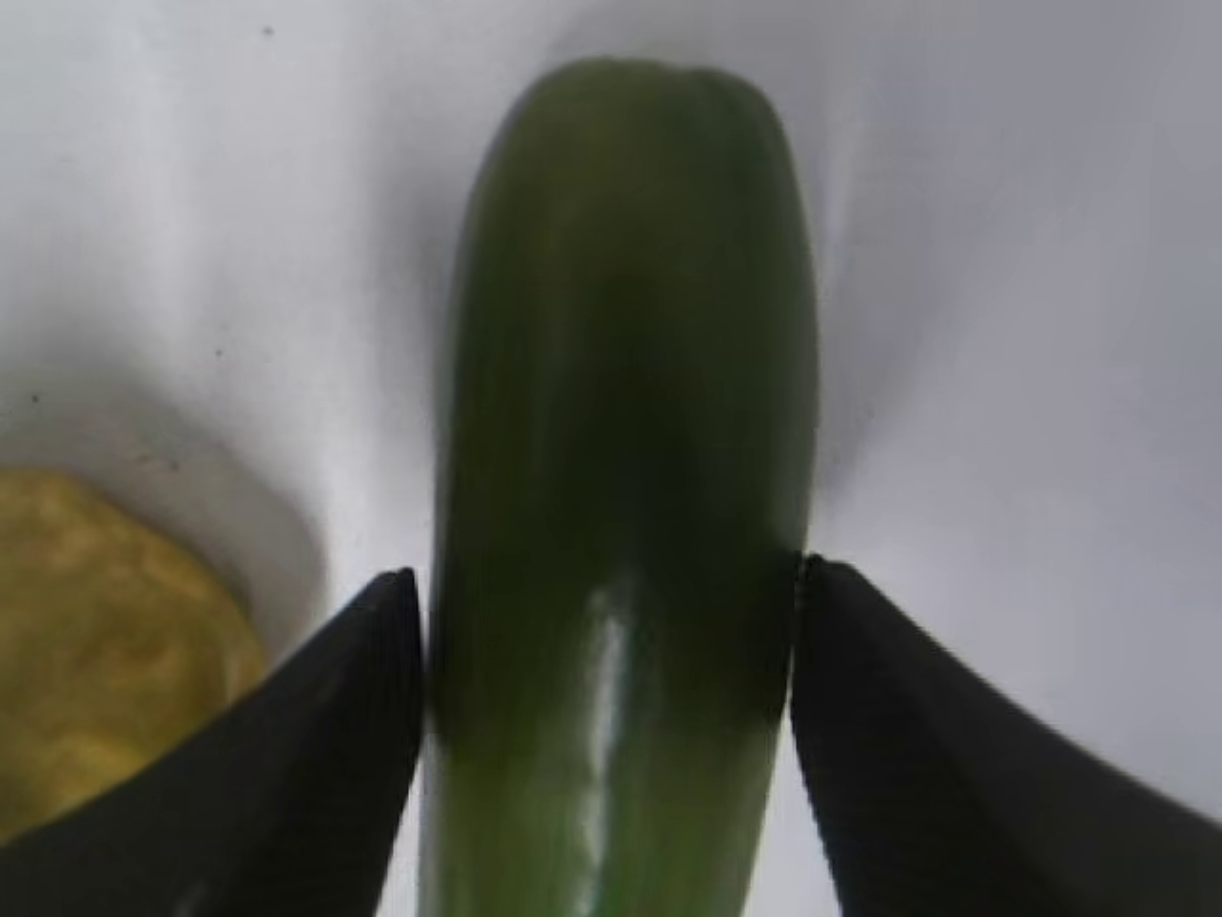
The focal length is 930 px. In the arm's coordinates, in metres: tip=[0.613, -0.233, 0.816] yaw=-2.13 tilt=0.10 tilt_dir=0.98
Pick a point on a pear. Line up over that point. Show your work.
Pear: pixel (96, 652)
Where the gripper would land: (606, 620)
Offset right in the picture ≈ -0.057 m
Offset up in the picture ≈ 0.004 m
Picture right, in the arm's axes = (cos(yaw), sin(yaw)) = (cos(-2.13), sin(-2.13)) = (-0.531, -0.848)
Picture up, in the arm's axes = (-sin(yaw), cos(yaw)) = (0.848, -0.531)
Move = offset right * picture right + offset up * picture up = -0.057 * (-0.531, -0.848) + 0.004 * (0.848, -0.531) = (0.034, 0.046) m
Target = tip + move = (0.613, -0.233) + (0.034, 0.046) = (0.647, -0.187) m
Distance to move = sqrt(0.034^2 + 0.046^2) = 0.057 m
Lined up to begin with (within 0.02 m)? 0.057 >= 0.02, so no
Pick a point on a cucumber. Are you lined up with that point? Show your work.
Cucumber: pixel (621, 478)
Where the gripper would land: (606, 620)
Offset right in the picture ≈ 0.003 m
Offset up in the picture ≈ 0.027 m
Picture right, in the arm's axes = (cos(yaw), sin(yaw)) = (cos(-2.13), sin(-2.13)) = (-0.531, -0.848)
Picture up, in the arm's axes = (-sin(yaw), cos(yaw)) = (0.848, -0.531)
Move = offset right * picture right + offset up * picture up = 0.003 * (-0.531, -0.848) + 0.027 * (0.848, -0.531) = (0.021, -0.017) m
Target = tip + move = (0.613, -0.233) + (0.021, -0.017) = (0.634, -0.250) m
Distance to move = sqrt(0.021^2 + (-0.017)^2) = 0.027 m
Lined up (within 0.02 m)? 0.027 >= 0.02, so no
